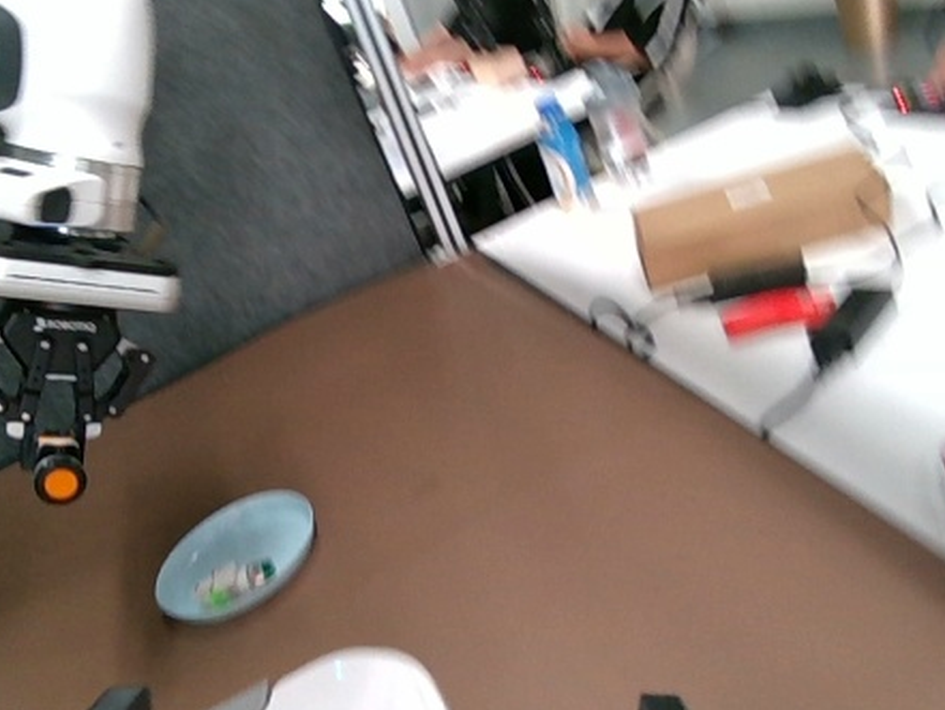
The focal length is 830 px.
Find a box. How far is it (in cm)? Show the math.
Position in the image: (748, 222)
Edge pixels: (640, 248), (888, 187)
Size in the image = √((888 - 640)² + (248 - 187)²) = 255 px
Real size ≈ 30.6 cm
Distance from the camera = focal length · real size / size in the image = 830 · 30.6 / 255 = 99.6 cm
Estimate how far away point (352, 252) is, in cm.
150.0
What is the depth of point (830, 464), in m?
0.702
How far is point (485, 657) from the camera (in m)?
0.657
